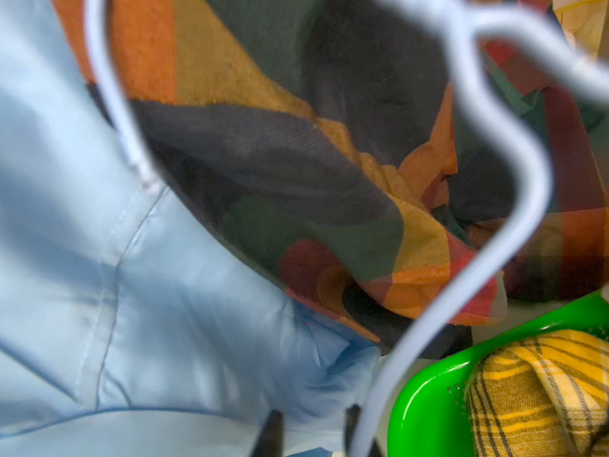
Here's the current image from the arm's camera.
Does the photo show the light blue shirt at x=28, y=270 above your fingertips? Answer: yes
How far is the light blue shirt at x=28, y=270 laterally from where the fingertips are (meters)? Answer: left by 0.084 m
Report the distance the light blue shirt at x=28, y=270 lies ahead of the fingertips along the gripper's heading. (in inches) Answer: 0.6 in
